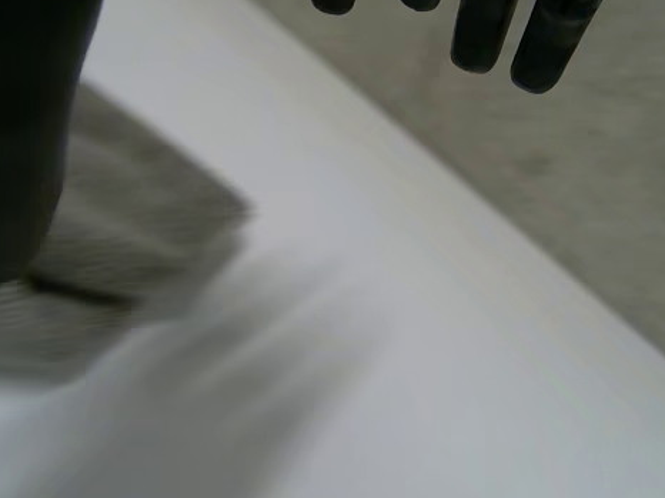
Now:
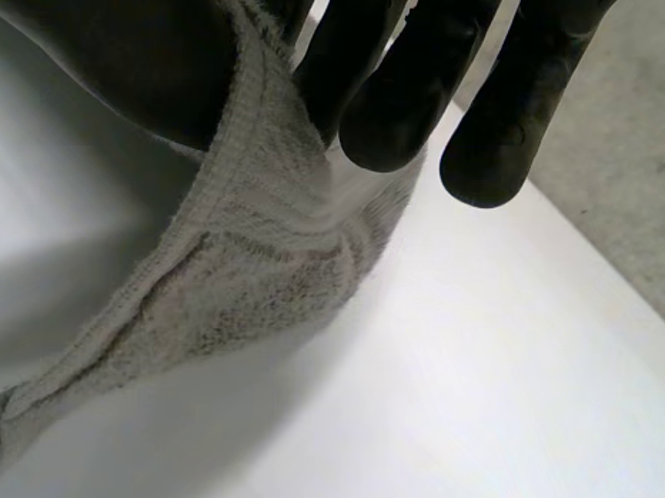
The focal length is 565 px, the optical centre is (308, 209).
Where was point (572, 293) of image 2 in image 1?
[634, 405]
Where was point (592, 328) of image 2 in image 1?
[658, 443]
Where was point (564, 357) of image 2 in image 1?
[635, 488]
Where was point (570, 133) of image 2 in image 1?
[612, 233]
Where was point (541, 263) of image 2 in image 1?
[600, 378]
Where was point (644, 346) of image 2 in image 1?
out of view
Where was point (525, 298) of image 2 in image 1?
[591, 428]
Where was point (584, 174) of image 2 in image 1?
[631, 271]
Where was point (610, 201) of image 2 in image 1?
[659, 296]
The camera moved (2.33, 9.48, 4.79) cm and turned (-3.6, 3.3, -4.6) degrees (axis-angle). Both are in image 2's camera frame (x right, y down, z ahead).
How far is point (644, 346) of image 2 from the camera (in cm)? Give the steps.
In image 1: out of view, so can't triangulate
Estimated depth ≈ 50.5 cm
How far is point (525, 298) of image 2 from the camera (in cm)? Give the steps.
In image 1: (591, 428)
Lens distortion: small
Without the rotation = (591, 428) rotated by (3.6, -3.3, 4.6) degrees = (530, 403)
Disparity in y = 403 - 298 = 105 px
Pixels from centre = 403 - 209 = 194 px
Depth = (focal length * move down - pixels from centre * move ahead) / disparity = (565 * 9.48 - 194 * 4.79) / 105 = (5356.2 - 929.26) / 105 = 4426.94 / 105 = 42.2 cm
